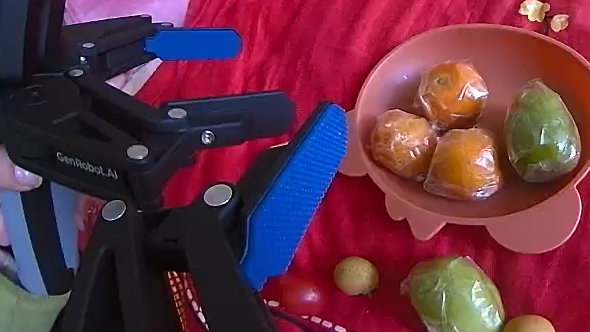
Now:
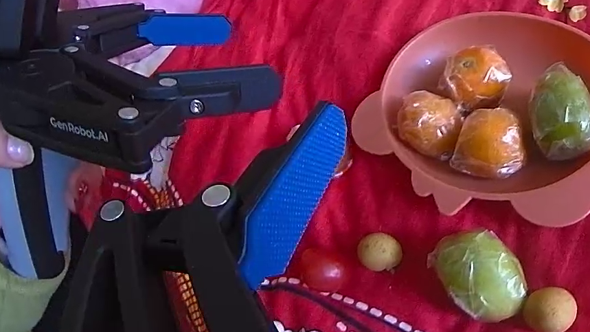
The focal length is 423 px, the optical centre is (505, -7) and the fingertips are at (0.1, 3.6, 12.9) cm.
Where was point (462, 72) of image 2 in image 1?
[436, 90]
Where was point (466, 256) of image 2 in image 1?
[438, 285]
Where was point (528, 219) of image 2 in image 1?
[504, 245]
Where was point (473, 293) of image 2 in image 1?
[446, 323]
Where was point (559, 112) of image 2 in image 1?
[534, 134]
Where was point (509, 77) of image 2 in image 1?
[486, 94]
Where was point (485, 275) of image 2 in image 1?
[458, 304]
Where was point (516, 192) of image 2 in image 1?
[492, 217]
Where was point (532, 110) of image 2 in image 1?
[507, 130]
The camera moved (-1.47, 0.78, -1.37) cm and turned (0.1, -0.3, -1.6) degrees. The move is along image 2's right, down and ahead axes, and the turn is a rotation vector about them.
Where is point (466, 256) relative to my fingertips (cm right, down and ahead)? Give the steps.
In image 1: (438, 285)
Lens distortion: too large to triangulate
Depth ≈ 16.8 cm
Right of the camera ≈ -1.8 cm
Down from the camera ≈ 12.2 cm
Offset = (right, down, depth) − fingertips = (-1.8, 12.2, 16.8) − (0.1, 3.6, 12.9) = (-1.9, 8.6, 3.9) cm
Between the fingers? no
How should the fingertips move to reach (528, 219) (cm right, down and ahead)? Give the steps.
In image 1: (504, 245)
Lens distortion: too large to triangulate
Depth ≈ 19.0 cm
Right of the camera ≈ 1.2 cm
Down from the camera ≈ 11.3 cm
Offset = (right, down, depth) − fingertips = (1.2, 11.3, 19.0) − (0.1, 3.6, 12.9) = (1.1, 7.7, 6.1) cm
Between the fingers? no
